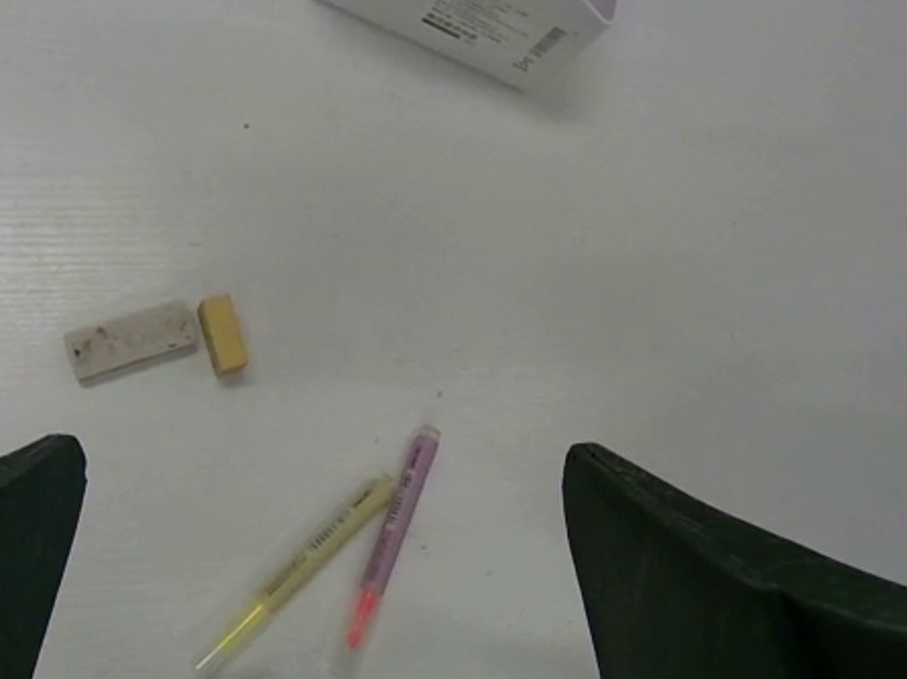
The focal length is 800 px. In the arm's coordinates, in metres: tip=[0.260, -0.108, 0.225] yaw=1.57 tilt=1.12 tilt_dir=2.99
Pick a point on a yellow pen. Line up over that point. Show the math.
Yellow pen: pixel (344, 525)
Spot straight below the gripper: (191, 501)
Offset right in the image ≈ 0.067 m
Offset up in the image ≈ -0.010 m
Image right, in the arm's axes = (cos(yaw), sin(yaw)) = (cos(1.57), sin(1.57)) = (0.001, 1.000)
Image up, in the arm's axes = (-sin(yaw), cos(yaw)) = (-1.000, 0.001)
Move = offset right · image right + offset up · image up = 0.067 · (0.001, 1.000) + (-0.010) · (-1.000, 0.001) = (0.010, 0.067) m
Target = tip + move = (0.260, -0.108) + (0.010, 0.067) = (0.270, -0.041) m
Length of the move = √(0.010² + 0.067²) = 0.068 m
Already lined up (within 0.02 m)? 0.068 ≥ 0.02, so no
